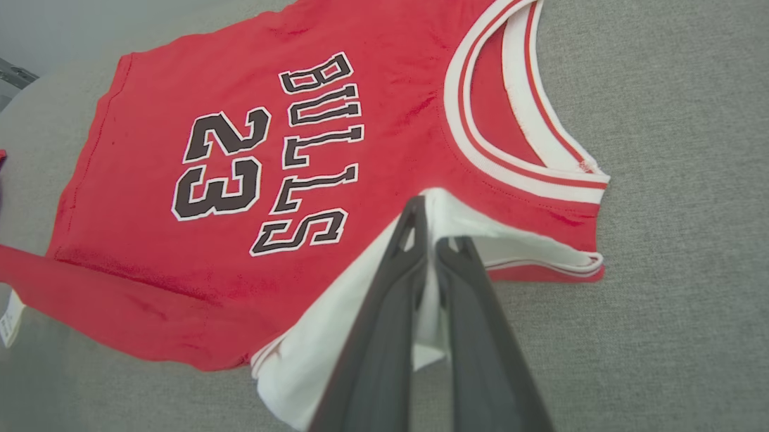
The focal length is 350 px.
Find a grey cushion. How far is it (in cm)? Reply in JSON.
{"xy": [703, 33], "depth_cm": 21.3}
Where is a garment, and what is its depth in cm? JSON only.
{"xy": [312, 114], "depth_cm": 25.7}
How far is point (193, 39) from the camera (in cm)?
34.7
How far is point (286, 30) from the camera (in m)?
0.303
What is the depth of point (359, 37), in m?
0.269
